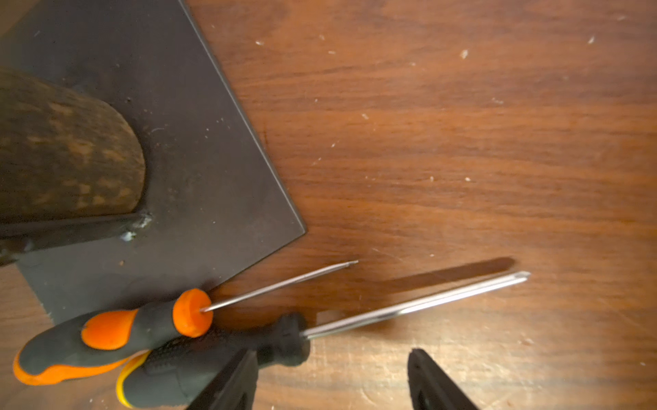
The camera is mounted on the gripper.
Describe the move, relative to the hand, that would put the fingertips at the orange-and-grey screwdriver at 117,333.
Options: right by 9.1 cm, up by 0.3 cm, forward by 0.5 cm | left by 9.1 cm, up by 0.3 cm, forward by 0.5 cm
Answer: left by 9.1 cm, up by 0.3 cm, forward by 0.5 cm
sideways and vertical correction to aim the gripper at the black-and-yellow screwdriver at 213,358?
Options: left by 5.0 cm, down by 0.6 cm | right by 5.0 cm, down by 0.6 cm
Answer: left by 5.0 cm, down by 0.6 cm
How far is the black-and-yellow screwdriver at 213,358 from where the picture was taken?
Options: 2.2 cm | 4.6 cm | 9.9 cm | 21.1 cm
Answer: 9.9 cm
